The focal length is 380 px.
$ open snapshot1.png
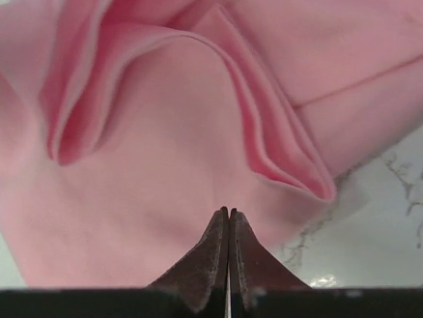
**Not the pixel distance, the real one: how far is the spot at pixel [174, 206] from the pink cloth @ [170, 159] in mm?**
~24 millimetres.

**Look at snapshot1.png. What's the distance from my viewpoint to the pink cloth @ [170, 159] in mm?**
~187 millimetres.

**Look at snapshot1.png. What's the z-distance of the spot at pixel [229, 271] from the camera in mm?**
~92 millimetres.

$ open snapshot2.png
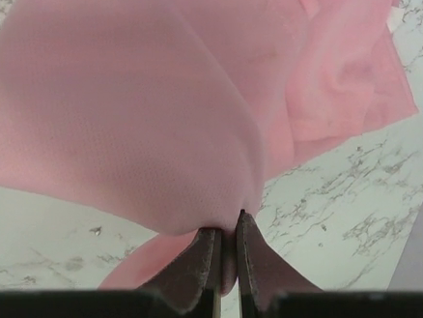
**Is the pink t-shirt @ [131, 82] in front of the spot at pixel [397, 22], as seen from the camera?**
Yes.

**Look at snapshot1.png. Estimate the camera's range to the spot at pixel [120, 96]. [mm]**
~185 millimetres.

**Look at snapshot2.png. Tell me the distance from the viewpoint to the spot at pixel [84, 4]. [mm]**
~159 millimetres.

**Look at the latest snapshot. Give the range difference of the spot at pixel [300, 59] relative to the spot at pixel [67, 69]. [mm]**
~105 millimetres.

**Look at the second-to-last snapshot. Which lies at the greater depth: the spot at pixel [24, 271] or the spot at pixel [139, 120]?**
The spot at pixel [24, 271].

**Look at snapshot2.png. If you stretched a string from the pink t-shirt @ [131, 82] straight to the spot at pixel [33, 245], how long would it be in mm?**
~162 millimetres.

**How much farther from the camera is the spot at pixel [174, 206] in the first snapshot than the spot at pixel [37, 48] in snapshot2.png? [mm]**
43 millimetres.

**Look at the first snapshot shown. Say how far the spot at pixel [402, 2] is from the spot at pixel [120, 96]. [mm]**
~128 millimetres.

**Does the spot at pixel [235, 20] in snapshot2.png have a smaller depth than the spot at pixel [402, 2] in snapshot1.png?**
No.

